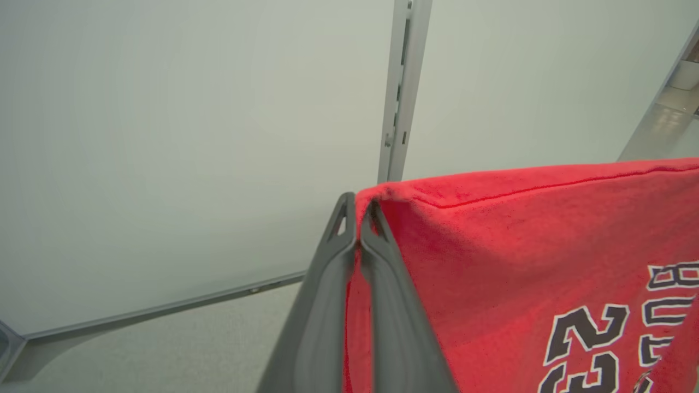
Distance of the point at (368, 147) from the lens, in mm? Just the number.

647

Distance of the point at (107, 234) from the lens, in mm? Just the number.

508

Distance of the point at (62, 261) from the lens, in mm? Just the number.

499

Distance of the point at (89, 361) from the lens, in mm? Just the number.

304

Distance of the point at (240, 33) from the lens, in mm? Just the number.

420

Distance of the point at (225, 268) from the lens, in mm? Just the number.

675

